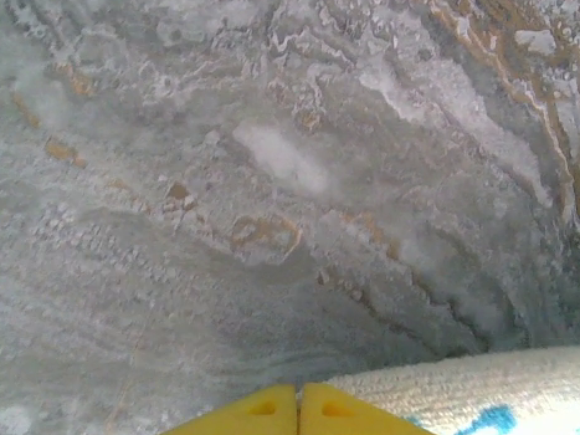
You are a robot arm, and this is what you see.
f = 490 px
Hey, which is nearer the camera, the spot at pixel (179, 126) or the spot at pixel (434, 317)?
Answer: spot at pixel (179, 126)
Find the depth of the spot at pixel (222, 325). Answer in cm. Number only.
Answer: 15.5
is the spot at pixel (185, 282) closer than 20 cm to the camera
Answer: yes
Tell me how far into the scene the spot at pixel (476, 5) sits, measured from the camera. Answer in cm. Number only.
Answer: 16.0
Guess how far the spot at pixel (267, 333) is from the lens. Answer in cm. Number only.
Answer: 15.9
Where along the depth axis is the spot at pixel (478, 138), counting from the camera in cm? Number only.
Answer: 16.7
